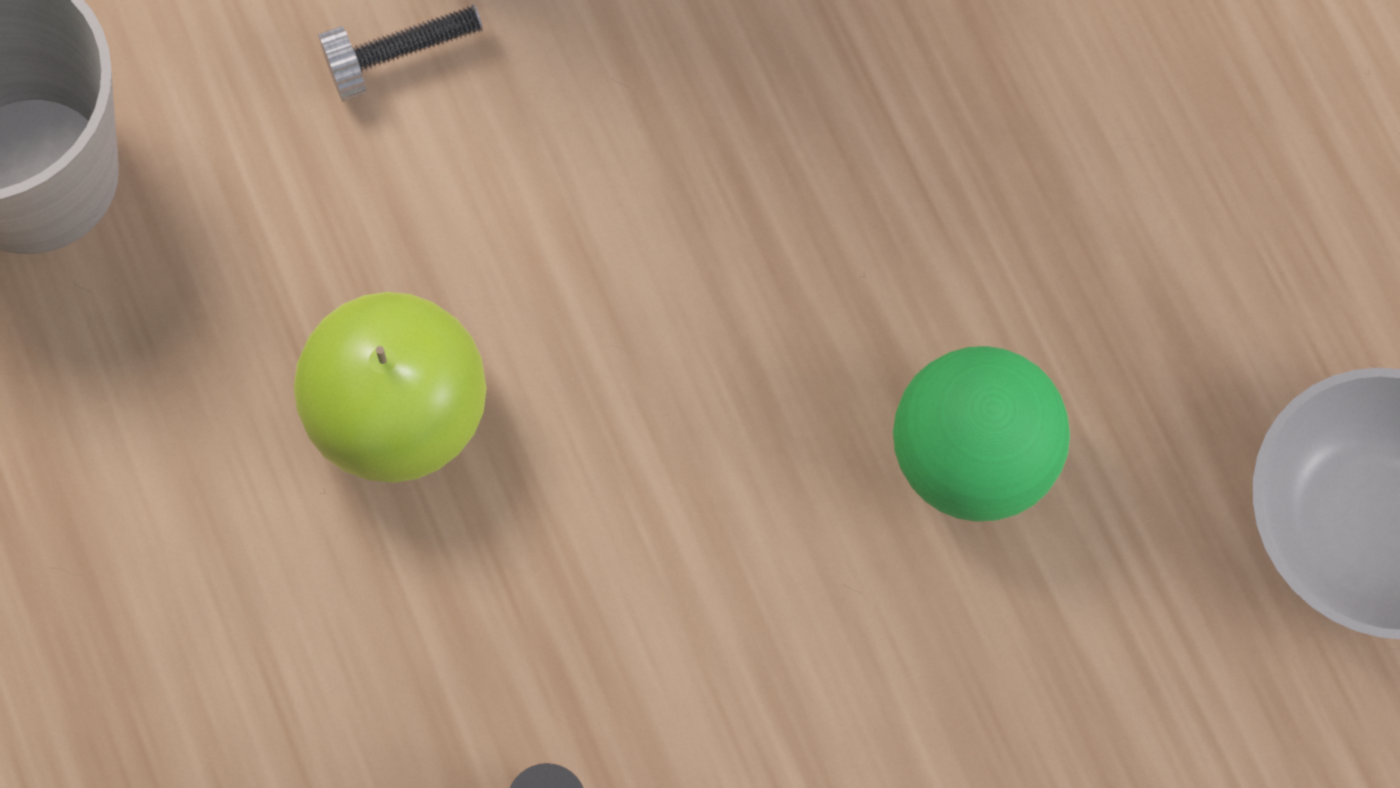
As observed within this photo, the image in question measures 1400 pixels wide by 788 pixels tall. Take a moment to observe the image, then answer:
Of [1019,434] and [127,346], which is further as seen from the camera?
[127,346]

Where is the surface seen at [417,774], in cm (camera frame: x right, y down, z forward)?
(-8.8, 11.9, 77.9)

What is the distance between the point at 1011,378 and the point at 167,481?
271mm

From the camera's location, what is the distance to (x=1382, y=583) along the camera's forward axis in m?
0.80

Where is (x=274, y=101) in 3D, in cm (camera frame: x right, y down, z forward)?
(-14.4, -9.9, 84.5)

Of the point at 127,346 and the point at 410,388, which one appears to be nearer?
the point at 410,388

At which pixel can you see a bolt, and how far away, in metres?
(389, 47), 0.835 metres

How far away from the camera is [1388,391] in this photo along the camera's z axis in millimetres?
807

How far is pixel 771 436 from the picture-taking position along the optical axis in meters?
0.82

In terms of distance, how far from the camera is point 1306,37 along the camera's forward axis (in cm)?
86.5

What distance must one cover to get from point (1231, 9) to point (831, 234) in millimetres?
164

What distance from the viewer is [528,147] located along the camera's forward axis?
2.767ft

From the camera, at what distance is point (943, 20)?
86.2 centimetres

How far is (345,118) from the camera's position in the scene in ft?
2.77

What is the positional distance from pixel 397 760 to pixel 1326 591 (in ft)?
0.98

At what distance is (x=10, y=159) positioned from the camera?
83.2 cm
